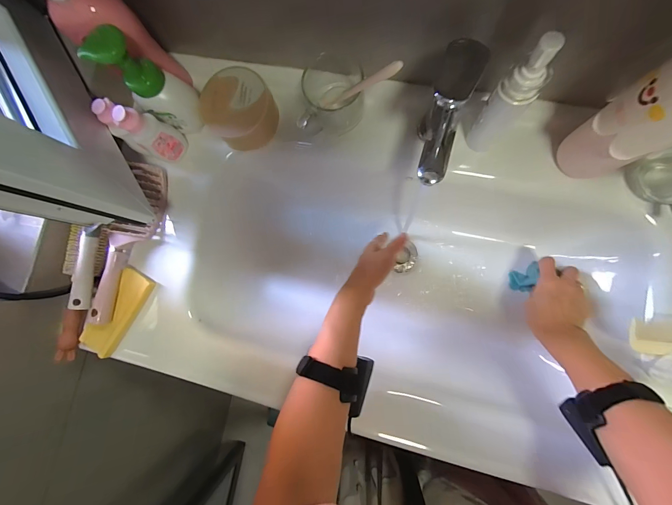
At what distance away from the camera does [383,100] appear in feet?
1.478

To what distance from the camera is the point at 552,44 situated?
9.98 inches

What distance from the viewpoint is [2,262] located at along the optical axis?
1.474 feet

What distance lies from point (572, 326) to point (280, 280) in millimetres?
443

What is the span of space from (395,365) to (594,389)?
24.9 centimetres

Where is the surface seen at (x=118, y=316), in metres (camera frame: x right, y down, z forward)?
(-0.336, 0.098, 0.458)

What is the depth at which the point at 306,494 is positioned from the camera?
0.831 ft

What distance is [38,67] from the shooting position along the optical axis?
1.161 feet

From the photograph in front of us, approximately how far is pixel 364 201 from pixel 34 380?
588 millimetres

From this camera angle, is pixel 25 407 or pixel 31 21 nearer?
pixel 31 21

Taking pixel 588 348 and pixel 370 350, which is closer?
pixel 588 348

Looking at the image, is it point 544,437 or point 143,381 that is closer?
point 544,437

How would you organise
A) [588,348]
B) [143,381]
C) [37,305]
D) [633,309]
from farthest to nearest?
[143,381]
[37,305]
[633,309]
[588,348]

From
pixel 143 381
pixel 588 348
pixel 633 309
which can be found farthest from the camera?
pixel 143 381

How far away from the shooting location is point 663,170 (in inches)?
15.21

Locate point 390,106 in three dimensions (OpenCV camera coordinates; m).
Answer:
(0.083, -0.223, 0.453)

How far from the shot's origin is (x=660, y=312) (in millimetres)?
389

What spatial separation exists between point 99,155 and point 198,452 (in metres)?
1.084

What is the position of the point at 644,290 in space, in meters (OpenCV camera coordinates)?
(0.416, 0.051, 0.400)

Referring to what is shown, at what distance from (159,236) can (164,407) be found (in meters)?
0.643

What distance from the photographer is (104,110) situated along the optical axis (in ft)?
1.254

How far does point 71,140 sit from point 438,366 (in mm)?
583

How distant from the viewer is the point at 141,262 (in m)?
0.474
